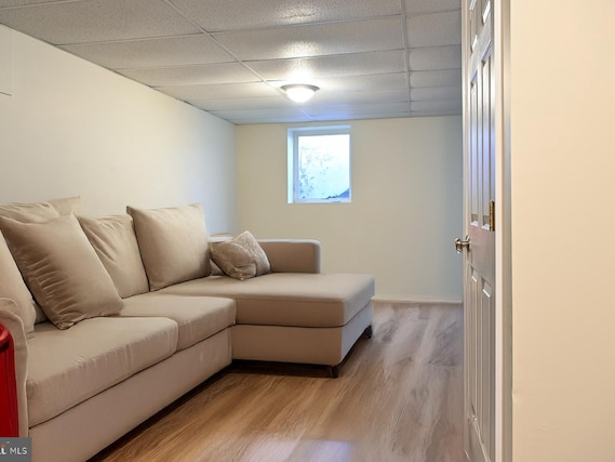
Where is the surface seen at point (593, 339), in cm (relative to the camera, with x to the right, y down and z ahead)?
(57, 22, 114)

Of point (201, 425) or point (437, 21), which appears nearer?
point (201, 425)

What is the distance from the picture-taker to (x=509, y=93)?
46.3 inches

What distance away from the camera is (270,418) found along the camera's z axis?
8.23ft

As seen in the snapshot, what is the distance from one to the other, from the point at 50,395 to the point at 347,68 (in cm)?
276

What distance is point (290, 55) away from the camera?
343 centimetres

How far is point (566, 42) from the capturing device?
1.14m

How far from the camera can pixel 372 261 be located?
18.9ft

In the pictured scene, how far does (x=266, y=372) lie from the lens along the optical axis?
10.6 ft

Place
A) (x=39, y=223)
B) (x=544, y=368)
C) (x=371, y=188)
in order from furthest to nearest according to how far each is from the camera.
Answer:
1. (x=371, y=188)
2. (x=39, y=223)
3. (x=544, y=368)

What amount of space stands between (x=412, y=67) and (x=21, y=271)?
104 inches

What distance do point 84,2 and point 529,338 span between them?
7.75ft

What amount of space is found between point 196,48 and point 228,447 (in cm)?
219

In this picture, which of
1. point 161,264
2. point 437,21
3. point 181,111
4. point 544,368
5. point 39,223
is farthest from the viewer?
point 181,111

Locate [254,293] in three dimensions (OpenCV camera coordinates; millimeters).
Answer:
(-300, 355, 3208)

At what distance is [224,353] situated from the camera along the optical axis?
3113mm

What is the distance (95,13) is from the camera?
2689mm

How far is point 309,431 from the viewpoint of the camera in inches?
92.8

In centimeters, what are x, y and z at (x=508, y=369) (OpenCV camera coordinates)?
(42, 29, 120)

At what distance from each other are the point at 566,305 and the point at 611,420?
25 cm

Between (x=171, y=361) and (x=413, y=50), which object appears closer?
(x=171, y=361)

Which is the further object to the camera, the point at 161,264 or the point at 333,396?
the point at 161,264

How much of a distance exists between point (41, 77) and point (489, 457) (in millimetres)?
2894
